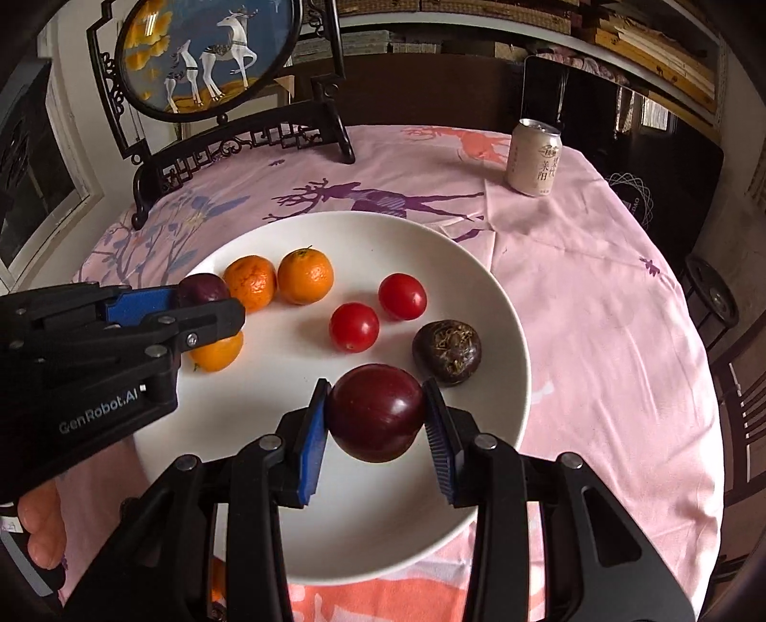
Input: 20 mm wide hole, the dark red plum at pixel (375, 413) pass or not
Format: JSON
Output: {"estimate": false}
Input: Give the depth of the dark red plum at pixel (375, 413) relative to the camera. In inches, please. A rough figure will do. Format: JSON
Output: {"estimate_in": 4}
